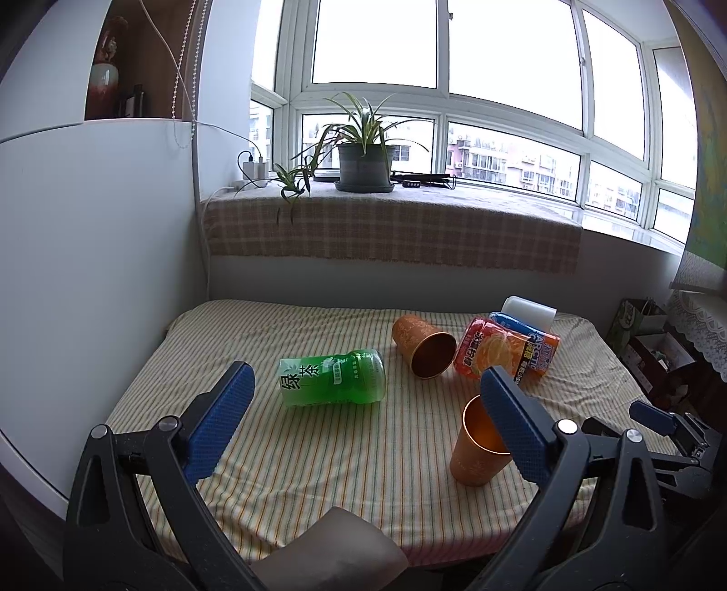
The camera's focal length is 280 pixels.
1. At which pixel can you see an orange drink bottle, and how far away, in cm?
[495, 350], 32 cm
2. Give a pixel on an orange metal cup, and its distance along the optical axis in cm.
[475, 459], 19 cm
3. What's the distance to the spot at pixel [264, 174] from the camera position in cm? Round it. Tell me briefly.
Looks like 74 cm.
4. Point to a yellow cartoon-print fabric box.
I don't see a yellow cartoon-print fabric box.
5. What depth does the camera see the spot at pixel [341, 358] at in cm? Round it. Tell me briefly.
31 cm, roughly.
